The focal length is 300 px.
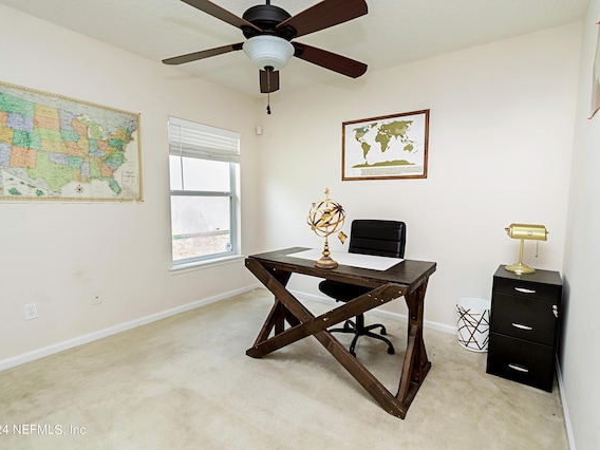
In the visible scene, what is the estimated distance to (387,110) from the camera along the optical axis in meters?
3.04

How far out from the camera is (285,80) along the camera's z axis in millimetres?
3381

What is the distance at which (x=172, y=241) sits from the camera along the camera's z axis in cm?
330

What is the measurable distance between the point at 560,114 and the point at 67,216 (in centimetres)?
396

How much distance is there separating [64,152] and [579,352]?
3.66 meters

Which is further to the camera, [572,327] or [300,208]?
[300,208]

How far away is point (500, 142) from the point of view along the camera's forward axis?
2.48 m

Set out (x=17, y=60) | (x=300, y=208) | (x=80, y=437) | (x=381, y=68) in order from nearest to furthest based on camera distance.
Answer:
(x=80, y=437), (x=17, y=60), (x=381, y=68), (x=300, y=208)

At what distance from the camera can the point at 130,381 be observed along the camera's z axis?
2058 mm

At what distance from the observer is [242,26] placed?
5.40 feet

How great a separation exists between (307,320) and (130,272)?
1893mm

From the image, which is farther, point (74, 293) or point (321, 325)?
point (74, 293)

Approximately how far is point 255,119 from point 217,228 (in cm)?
154

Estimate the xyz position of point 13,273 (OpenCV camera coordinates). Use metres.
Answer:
(-2.10, 0.35, 2.28)

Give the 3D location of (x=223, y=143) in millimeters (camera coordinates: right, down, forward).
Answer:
(-921, -990, 3681)

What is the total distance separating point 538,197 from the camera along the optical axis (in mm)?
2351

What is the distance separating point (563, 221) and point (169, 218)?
11.6 ft

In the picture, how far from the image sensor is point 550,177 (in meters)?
2.30

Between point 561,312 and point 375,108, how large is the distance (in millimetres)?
2337

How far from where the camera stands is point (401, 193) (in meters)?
3.01

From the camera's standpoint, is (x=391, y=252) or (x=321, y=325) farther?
(x=391, y=252)

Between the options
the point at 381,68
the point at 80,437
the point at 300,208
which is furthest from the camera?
the point at 300,208

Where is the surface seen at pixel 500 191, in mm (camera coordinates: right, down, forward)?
(1696, -281, 2504)
